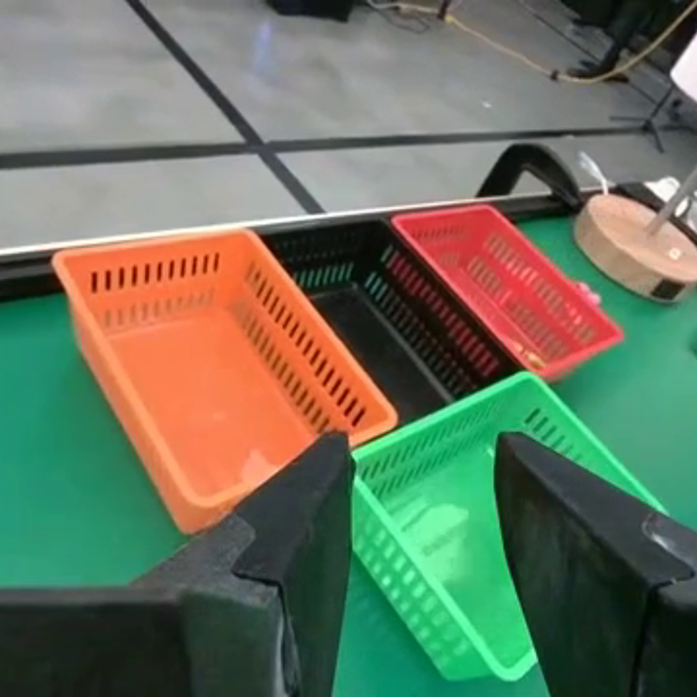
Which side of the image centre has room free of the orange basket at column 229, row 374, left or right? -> right
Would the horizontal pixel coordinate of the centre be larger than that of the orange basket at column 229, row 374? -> yes
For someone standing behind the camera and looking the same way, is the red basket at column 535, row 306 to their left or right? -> right
